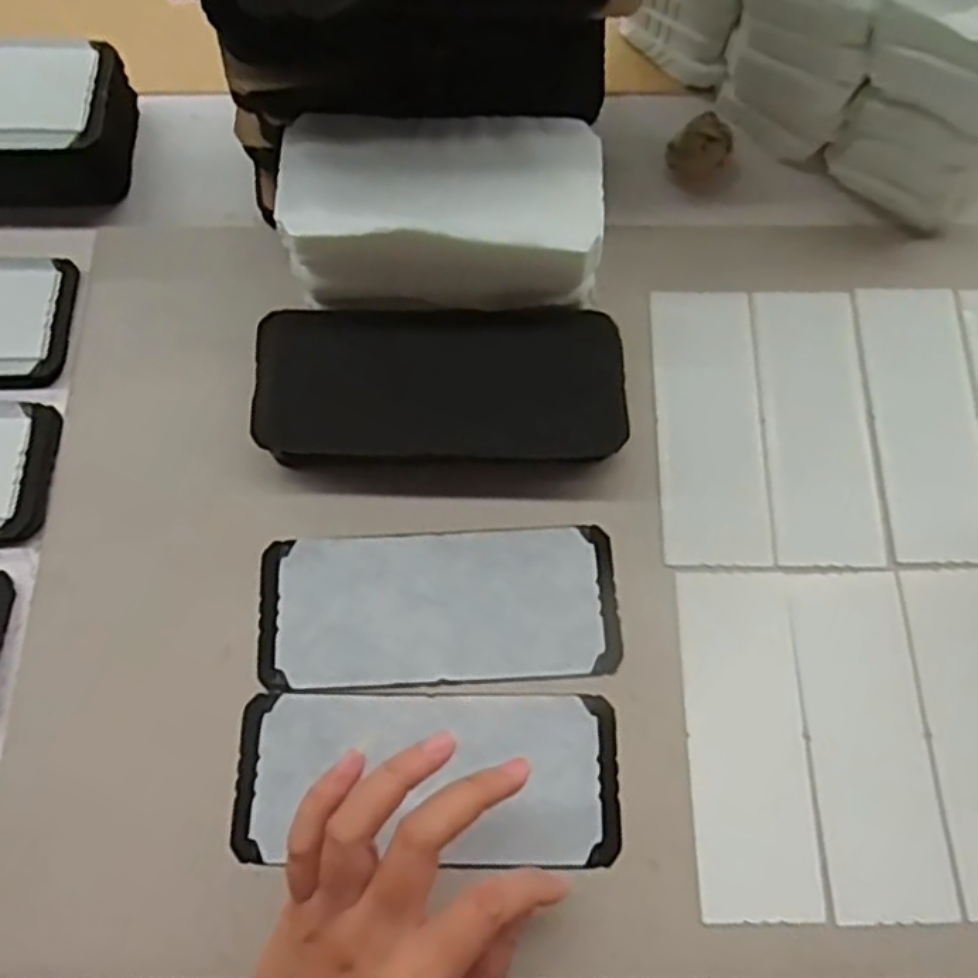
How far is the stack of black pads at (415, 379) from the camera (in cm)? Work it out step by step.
Edge pixels: (253, 387), (624, 387)
True span ≈ 18.4 cm
Span in the image = 624 - 253 = 371 px
Focal length ≈ 830 px
Depth = focal length · true span / span in the image = 830 · 18.4 / 371 = 41.2 cm
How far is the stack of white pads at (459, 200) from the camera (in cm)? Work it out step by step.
Edge pixels: (275, 211), (603, 215)
True span ≈ 16.0 cm
Span in the image = √((603 - 275)² + (215 - 211)²) = 328 px
Depth = focal length · true span / span in the image = 830 · 16.0 / 328 = 40.5 cm
